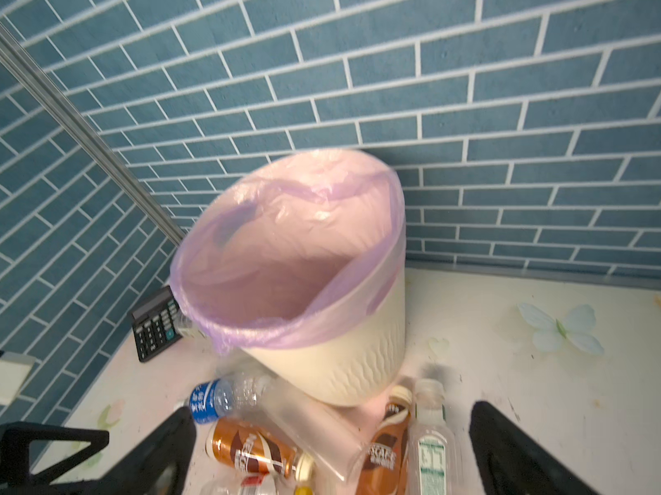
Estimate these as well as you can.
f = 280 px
What's the range from the camera to the surface at 93,133? Answer: 64.5 cm
what depth is the surface at 423,28 at Answer: 33.0 cm
Need the farther of the surface at 215,215 and the surface at 382,385 from the camera. Answer: the surface at 382,385
Give the depth of the surface at 157,357 relative to the camera. Answer: 62.3 cm
depth of the surface at 544,166 Answer: 39.8 cm
How far away from the viewer does the surface at 235,412 sit? Answer: 45.6 cm
How far from the surface at 93,133 is the surface at 215,215? Answer: 51.7 cm
